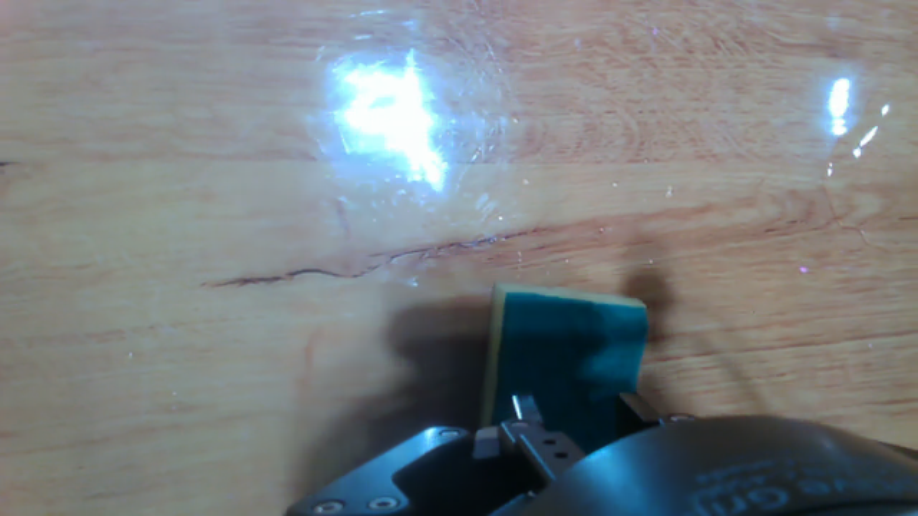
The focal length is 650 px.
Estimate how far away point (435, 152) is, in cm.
31.7
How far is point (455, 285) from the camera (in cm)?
32.3
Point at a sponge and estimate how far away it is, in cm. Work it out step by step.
Pixel: (568, 334)
Edge pixels: (487, 357), (635, 379)
Size in pixels = sqrt((635 - 487)^2 + (379 - 357)^2) = 150 px
True size ≈ 6.9 cm
Distance = focal length * true size / size in pixels = 650 * 6.9 / 150 = 29.9 cm
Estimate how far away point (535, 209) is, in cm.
32.3
